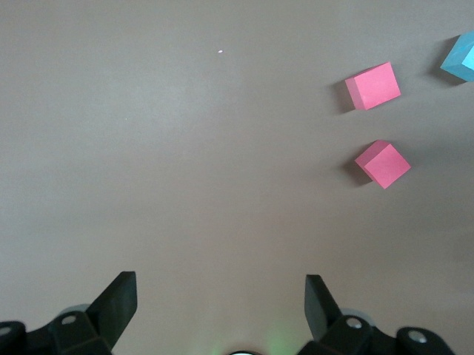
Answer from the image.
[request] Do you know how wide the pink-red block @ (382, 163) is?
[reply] 6.2 centimeters.
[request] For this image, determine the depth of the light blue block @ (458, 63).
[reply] 46.9 centimeters.
